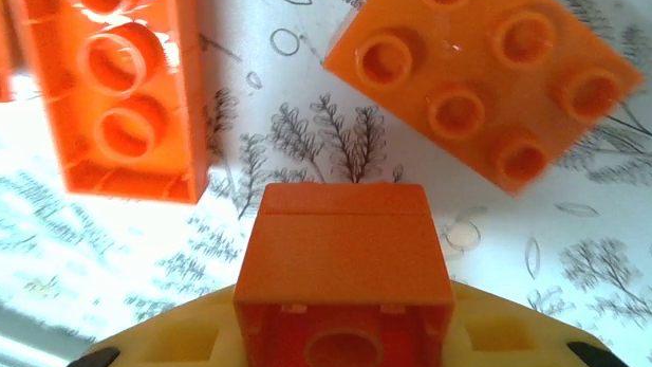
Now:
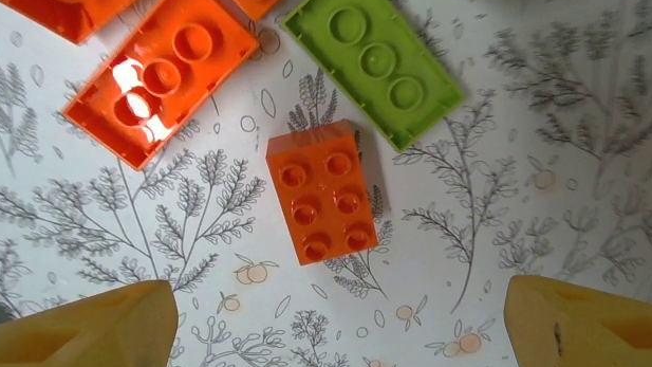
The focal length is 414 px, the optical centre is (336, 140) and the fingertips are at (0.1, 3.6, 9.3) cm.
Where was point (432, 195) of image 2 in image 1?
out of view
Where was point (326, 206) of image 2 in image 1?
[487, 74]
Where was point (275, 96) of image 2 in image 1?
out of view
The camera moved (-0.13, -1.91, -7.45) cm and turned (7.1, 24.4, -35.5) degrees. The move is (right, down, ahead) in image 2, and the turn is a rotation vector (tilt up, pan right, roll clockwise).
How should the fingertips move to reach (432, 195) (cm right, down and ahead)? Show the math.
In image 1: out of view, so can't triangulate
Depth ~ 17.7 cm
Right of the camera = (x - centre x) * depth / focal length = (432 - 336) * 17.7 / 414 = 4.1 cm
Down from the camera = (y - centre y) * depth / focal length = (195 - 140) * 17.7 / 414 = 2.4 cm
From the fingertips = (right, down, depth) - fingertips = (4.1, 2.4, 17.7) - (0.1, 3.6, 9.3) = (4.0, -1.2, 8.4) cm
Would closing now pinch that exact spot? no
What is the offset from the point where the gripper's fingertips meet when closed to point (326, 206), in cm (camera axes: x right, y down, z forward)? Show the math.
In image 1: (487, 74)
Lens distortion: small
Corrected for the turn = (487, 74) rotated by (-7.1, -24.4, 35.5) degrees = (309, 168)
Parallax in y = 168 - 206 = -38 px
Pixels from centre = 168 - 140 = 28 px
Depth = (focal length * move down - pixels from centre * move ahead) / parallax = (414 * (-1.91) - 28 * (-7.45)) / (-38) = (-790.74 - (-208.6)) / (-38) = -582.14 / (-38) = 15.3 cm
Right of the camera = (x - centre x) * depth / focal length = (326 - 336) * 15.3 / 414 = -0.4 cm
Down from the camera = (y - centre y) * depth / focal length = (206 - 140) * 15.3 / 414 = 2.4 cm
From the fingertips = (right, down, depth) - fingertips = (-0.4, 2.4, 15.3) - (0.1, 3.6, 9.3) = (-0.5, -1.2, 6.0) cm
Would closing now pinch that exact spot? no
